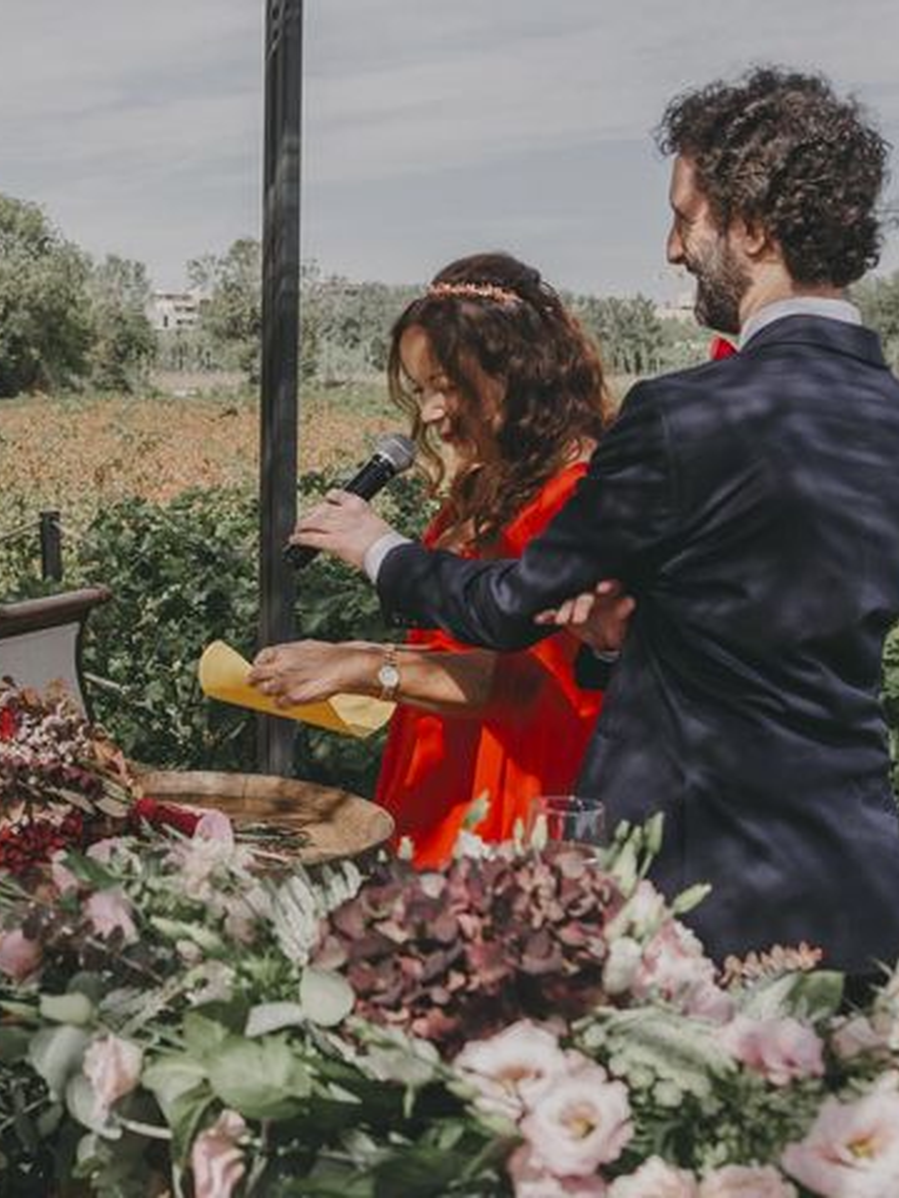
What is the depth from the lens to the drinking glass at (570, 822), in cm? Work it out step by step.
Edges: (535, 816), (604, 817)
Actual span across the view ≈ 6.2 cm
Span in pixels = sqrt((604 - 535)^2 + (817 - 816)^2) = 69 px
Focal length ≈ 1700 px
Distance = focal length * actual span / span in pixels = 1700 * 6.2 / 69 = 152.8 cm
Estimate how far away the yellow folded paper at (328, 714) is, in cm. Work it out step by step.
Edges: (198, 660), (385, 728)
Actual span across the view ≈ 28.5 cm
Span in pixels = sqrt((385 - 198)^2 + (728 - 660)^2) = 199 px
Distance = focal length * actual span / span in pixels = 1700 * 28.5 / 199 = 243.5 cm
